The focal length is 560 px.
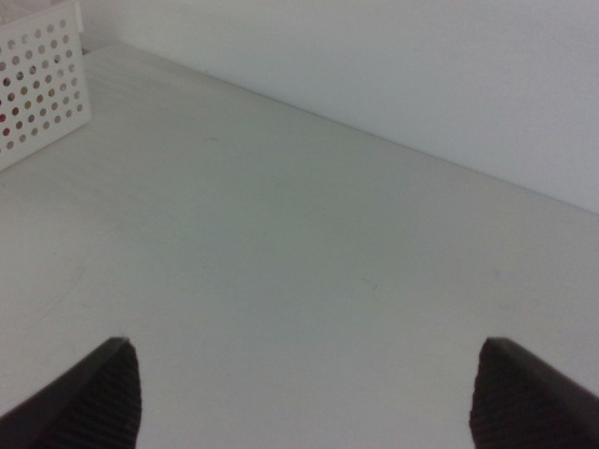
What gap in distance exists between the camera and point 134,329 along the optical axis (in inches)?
17.68

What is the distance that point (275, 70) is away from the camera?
0.70 m

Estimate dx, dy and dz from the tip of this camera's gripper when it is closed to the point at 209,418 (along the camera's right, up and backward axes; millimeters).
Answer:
(-65, -103, -272)

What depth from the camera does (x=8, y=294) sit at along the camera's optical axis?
0.48 m

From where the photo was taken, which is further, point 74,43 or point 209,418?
point 74,43

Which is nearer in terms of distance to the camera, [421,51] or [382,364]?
[382,364]

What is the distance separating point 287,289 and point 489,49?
294 mm

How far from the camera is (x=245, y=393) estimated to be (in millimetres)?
406

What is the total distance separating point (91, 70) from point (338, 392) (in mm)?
626

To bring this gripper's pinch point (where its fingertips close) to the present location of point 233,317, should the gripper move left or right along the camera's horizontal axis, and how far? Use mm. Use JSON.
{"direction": "left", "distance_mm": 56}

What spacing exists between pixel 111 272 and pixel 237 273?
113 mm

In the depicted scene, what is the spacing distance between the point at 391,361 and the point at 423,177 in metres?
0.25

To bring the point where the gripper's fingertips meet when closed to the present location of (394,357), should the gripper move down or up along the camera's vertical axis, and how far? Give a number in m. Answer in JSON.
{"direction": "down", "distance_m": 0.070}

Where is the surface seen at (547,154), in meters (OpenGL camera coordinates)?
(0.241, 0.069, -0.562)

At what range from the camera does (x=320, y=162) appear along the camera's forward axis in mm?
635

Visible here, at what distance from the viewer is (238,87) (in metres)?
0.78

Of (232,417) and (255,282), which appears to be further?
(255,282)

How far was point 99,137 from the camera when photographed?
0.67m

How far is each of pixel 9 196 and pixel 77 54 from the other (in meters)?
0.17

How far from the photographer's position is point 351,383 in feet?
1.36

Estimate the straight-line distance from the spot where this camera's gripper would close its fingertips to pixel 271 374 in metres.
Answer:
0.31

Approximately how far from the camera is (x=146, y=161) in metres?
0.64

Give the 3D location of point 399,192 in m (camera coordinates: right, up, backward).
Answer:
(0.105, 0.033, -0.594)

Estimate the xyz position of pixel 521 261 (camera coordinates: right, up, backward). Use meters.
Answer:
(0.199, -0.033, -0.518)

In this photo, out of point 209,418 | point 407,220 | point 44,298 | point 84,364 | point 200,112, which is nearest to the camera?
point 84,364

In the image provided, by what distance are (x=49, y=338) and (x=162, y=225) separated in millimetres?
154

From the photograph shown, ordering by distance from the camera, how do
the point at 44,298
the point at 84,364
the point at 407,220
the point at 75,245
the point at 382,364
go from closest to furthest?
1. the point at 84,364
2. the point at 382,364
3. the point at 44,298
4. the point at 75,245
5. the point at 407,220
